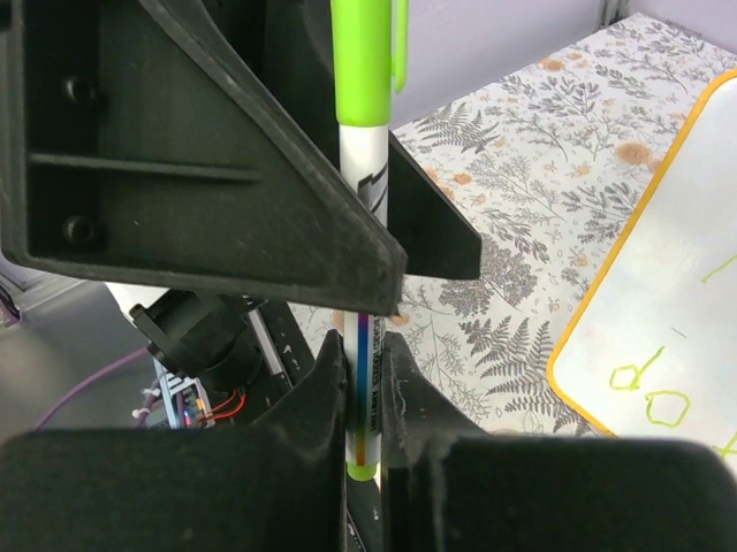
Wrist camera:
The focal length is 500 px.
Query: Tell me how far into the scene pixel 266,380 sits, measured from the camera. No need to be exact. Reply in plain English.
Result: Pixel 266,380 is at a depth of 52 centimetres.
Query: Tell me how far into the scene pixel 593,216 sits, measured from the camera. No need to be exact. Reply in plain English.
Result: Pixel 593,216 is at a depth of 56 centimetres.
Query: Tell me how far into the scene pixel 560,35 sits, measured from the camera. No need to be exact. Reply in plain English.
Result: Pixel 560,35 is at a depth of 81 centimetres.
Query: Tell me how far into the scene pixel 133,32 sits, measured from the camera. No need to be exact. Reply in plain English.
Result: Pixel 133,32 is at a depth of 10 centimetres.
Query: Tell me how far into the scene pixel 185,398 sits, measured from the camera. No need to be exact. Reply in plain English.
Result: Pixel 185,398 is at a depth of 53 centimetres.
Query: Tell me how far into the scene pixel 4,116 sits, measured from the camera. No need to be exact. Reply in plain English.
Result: Pixel 4,116 is at a depth of 10 centimetres.
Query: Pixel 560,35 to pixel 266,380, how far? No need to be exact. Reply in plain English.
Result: The Euclidean distance from pixel 560,35 to pixel 266,380 measures 72 centimetres.
